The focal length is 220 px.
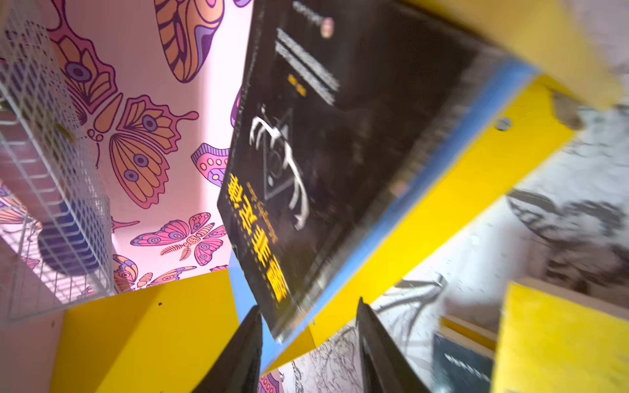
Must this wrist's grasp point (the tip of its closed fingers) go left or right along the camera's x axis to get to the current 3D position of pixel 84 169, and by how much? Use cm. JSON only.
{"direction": "left", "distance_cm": 23.7}

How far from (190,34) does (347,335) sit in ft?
1.53

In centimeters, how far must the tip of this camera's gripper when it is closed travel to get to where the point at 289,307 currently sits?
6.9

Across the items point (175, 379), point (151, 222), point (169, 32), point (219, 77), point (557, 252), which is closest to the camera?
point (557, 252)

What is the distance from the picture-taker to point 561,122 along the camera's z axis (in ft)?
0.48

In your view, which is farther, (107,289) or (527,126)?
(107,289)

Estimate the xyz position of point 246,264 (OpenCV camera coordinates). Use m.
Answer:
(-0.060, 0.065, 0.213)

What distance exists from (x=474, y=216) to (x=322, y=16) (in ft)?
0.64

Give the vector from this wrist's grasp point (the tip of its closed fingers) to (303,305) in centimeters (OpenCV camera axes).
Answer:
(-0.3, 1.8, 4.7)

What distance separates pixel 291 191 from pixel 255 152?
54 mm

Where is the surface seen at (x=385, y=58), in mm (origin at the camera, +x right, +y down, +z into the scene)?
(25, -41, 74)

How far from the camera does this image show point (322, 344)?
427 millimetres

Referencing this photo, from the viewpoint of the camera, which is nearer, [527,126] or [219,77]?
[527,126]

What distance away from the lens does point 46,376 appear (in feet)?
0.96

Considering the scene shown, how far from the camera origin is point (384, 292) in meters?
0.29

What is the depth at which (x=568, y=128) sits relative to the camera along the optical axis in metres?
0.14

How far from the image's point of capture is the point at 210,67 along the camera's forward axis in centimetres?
29.9

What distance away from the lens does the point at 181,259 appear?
0.60m

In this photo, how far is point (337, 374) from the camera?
0.40 m

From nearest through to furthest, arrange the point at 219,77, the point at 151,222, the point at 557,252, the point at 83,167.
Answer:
the point at 557,252
the point at 83,167
the point at 219,77
the point at 151,222

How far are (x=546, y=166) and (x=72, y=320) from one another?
0.62 m

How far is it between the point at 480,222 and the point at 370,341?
0.19 meters

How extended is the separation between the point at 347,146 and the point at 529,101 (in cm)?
16.4

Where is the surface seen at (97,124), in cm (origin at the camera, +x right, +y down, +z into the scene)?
(-28.5, -8.4, 29.8)

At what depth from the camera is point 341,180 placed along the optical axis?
9.8 centimetres

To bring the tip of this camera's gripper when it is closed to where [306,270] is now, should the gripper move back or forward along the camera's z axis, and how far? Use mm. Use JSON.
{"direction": "forward", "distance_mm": 37}

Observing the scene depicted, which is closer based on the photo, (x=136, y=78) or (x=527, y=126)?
(x=527, y=126)
